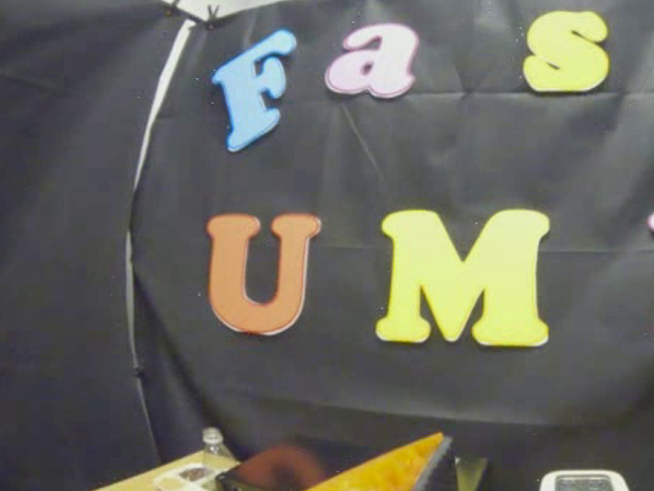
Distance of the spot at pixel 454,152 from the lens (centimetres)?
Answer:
94.9 cm.
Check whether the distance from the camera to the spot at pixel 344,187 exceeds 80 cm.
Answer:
Yes
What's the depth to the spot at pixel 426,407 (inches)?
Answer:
The spot at pixel 426,407 sits about 34.7 in away.
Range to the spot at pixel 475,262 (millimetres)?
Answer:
The depth is 888 mm.
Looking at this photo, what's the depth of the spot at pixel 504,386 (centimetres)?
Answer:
About 80.8 cm.
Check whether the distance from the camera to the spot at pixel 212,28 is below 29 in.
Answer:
No
